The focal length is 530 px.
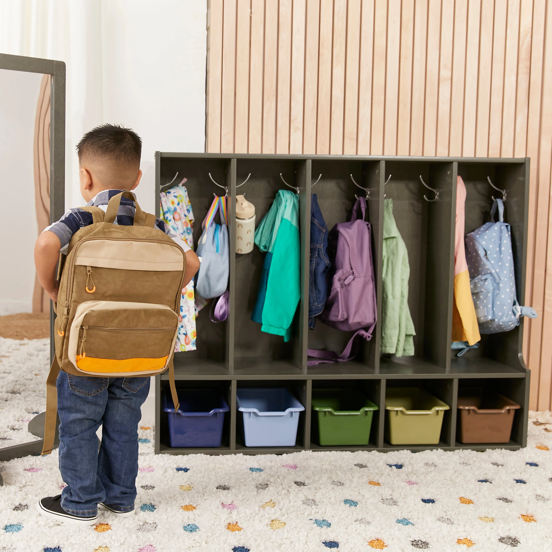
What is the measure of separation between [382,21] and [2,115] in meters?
2.02

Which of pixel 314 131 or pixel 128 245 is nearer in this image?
pixel 128 245

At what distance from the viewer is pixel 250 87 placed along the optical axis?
2908 mm

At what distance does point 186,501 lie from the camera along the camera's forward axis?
2.01 meters

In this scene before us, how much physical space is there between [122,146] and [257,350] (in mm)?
1578

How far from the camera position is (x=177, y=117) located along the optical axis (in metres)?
2.88

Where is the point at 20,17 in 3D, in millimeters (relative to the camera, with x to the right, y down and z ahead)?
(-1297, -1314, 2701)

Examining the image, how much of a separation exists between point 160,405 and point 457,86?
2.36 m

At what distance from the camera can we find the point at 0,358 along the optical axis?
2.28m

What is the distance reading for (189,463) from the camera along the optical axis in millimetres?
2396

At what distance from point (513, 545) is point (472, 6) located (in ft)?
8.89

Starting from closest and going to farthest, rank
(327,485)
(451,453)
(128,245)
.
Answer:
(128,245), (327,485), (451,453)

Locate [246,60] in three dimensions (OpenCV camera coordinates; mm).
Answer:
(-161, -1172, 2887)

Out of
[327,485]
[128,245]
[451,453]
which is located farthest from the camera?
[451,453]

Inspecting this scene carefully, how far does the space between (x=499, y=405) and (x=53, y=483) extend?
2.22m

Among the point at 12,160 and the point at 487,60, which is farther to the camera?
the point at 487,60

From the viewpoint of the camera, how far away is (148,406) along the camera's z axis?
299 centimetres

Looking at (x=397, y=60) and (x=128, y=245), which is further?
(x=397, y=60)

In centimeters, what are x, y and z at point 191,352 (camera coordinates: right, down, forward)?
(-47, 42, 294)

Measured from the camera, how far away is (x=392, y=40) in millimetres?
2957

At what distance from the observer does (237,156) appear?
257cm

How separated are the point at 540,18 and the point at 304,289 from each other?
6.80 feet

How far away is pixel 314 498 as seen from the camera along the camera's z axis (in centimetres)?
208
